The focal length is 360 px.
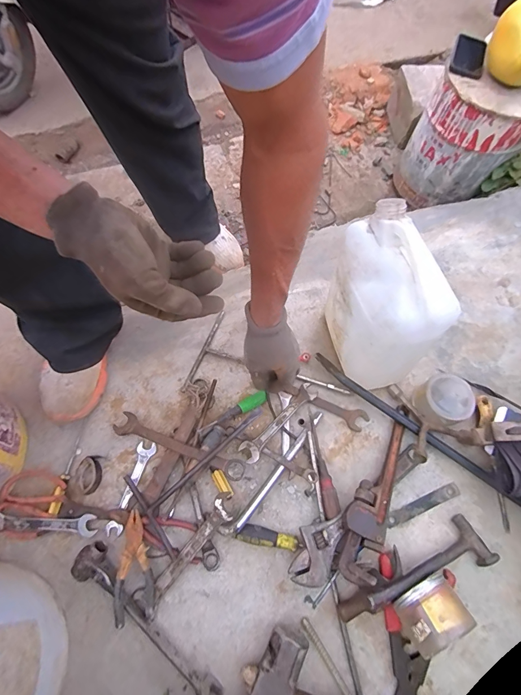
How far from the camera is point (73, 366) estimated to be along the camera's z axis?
2.079ft

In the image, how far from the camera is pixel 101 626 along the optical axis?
20.53 inches

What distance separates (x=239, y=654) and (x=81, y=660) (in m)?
0.220

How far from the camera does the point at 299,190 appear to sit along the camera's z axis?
353 mm

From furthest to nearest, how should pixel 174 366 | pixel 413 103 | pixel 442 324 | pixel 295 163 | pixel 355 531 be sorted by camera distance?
pixel 413 103 > pixel 174 366 > pixel 355 531 > pixel 442 324 > pixel 295 163

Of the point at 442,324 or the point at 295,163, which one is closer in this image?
the point at 295,163

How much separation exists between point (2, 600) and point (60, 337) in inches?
14.91

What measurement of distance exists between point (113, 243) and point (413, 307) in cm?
35.6

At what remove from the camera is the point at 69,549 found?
56.7 cm

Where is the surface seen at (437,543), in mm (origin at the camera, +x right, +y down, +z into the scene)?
(273, 302, 555)

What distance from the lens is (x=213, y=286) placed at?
0.372 meters

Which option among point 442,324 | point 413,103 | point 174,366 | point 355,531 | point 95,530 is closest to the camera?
point 442,324

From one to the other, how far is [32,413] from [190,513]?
354 mm

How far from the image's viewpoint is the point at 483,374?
681 mm

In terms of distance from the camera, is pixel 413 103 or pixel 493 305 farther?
pixel 413 103

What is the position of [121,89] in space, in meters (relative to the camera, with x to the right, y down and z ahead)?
(-0.217, -0.404, 0.564)

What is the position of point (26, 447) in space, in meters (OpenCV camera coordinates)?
(-0.412, 0.175, 0.633)

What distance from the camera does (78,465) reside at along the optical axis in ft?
2.018

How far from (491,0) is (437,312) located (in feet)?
6.910

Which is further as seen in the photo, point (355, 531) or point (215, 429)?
point (215, 429)

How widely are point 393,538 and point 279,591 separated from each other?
191 mm

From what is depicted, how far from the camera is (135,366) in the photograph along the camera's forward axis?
710mm

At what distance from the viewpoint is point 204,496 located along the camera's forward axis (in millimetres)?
592
